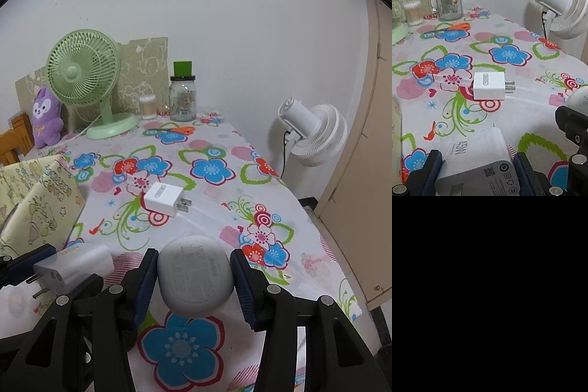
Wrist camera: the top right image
the small white plug adapter at (x=489, y=87) width (real):
0.044 meters
the white fan at (x=566, y=8) camera distance:
0.618 meters
the small white plug adapter at (x=489, y=87) observed depth:
0.252 meters
